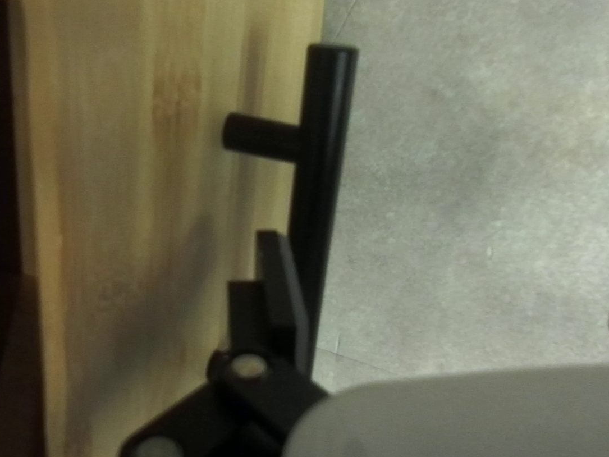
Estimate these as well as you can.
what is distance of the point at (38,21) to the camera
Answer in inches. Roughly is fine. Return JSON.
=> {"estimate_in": 4}
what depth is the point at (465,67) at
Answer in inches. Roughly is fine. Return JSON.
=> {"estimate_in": 9}
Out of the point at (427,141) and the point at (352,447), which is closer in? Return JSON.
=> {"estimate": "point at (352,447)"}
